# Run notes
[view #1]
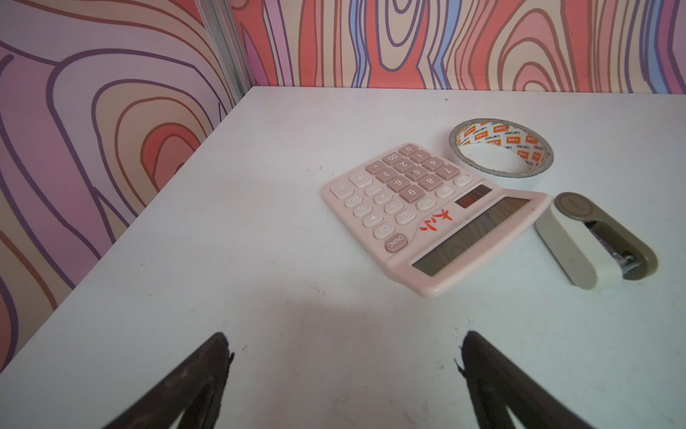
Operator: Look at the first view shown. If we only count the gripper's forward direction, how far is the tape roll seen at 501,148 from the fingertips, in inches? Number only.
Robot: 7.8
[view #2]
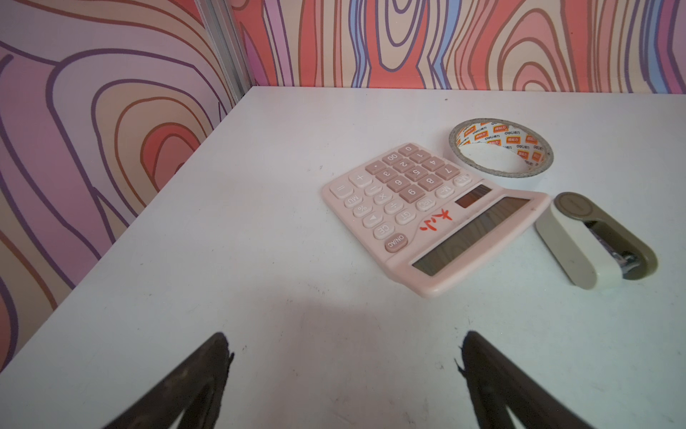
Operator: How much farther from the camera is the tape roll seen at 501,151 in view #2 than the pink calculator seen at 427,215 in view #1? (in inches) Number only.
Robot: 2.9
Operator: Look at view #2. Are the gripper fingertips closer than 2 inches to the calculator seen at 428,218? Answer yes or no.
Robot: No.
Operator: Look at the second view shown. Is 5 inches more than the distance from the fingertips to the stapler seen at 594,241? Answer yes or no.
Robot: No.
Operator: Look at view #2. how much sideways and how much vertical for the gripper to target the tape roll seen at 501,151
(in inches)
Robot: right 6.7, then up 1.0
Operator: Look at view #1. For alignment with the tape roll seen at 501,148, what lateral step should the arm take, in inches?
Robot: right 6.8
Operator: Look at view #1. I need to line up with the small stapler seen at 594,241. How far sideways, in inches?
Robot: right 6.8
